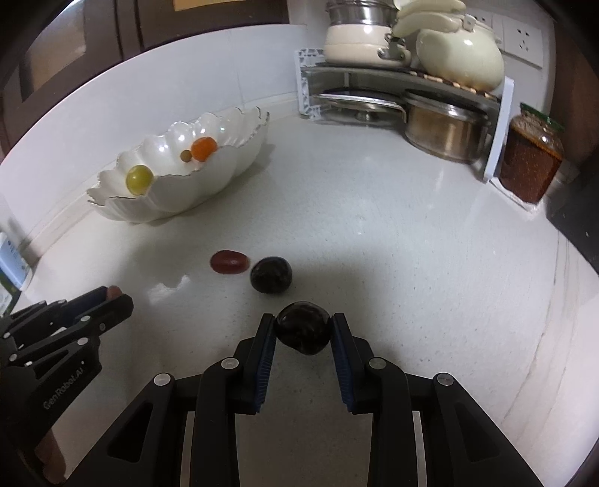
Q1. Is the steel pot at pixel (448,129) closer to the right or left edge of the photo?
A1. right

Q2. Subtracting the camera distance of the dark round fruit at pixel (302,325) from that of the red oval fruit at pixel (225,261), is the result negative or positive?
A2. positive

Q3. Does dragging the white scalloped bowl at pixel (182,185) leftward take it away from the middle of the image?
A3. yes

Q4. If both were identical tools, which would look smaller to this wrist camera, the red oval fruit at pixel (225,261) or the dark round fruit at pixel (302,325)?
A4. the red oval fruit

